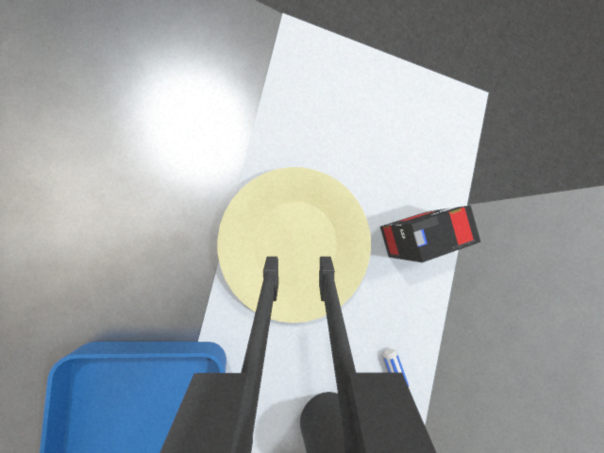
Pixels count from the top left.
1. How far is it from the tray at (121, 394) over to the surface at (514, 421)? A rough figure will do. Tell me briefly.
Around 649 mm.
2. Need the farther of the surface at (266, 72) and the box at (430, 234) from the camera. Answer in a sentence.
That's the surface at (266, 72).
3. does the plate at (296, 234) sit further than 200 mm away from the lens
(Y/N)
Y
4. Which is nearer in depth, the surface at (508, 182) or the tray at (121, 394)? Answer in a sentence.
The closer one is the tray at (121, 394).
